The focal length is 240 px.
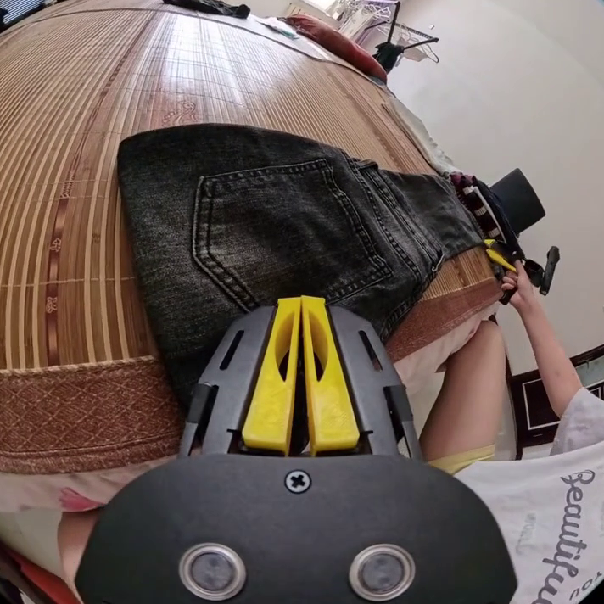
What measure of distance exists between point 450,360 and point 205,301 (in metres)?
0.988

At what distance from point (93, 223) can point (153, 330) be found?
0.525ft

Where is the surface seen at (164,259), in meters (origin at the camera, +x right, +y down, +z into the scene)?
(-0.149, -0.047, 0.233)

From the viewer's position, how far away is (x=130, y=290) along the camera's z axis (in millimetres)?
223

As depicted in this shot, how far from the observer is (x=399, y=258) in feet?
1.445

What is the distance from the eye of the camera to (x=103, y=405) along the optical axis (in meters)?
0.169

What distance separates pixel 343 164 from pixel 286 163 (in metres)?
0.143

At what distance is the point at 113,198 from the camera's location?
0.781ft

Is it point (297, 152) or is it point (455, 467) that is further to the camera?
point (455, 467)

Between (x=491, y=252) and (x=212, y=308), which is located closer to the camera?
(x=212, y=308)

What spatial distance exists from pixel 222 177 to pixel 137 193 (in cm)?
11.7

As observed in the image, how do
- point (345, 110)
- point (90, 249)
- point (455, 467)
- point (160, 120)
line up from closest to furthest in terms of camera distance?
1. point (90, 249)
2. point (160, 120)
3. point (455, 467)
4. point (345, 110)

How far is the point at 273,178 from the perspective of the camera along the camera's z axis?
343 millimetres

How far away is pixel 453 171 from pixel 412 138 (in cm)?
32.0

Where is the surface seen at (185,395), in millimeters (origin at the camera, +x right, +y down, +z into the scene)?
(-115, 93, 211)

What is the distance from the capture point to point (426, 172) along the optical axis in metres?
1.011

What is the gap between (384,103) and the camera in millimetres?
1187

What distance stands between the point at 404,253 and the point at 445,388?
0.705 meters

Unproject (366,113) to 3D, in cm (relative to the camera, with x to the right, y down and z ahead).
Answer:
(31.7, -91.5, 92.9)

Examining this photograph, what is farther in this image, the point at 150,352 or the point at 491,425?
the point at 491,425

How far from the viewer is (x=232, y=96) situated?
45.1 cm

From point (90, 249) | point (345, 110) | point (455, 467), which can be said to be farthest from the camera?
point (345, 110)

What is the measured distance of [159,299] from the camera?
0.723 ft
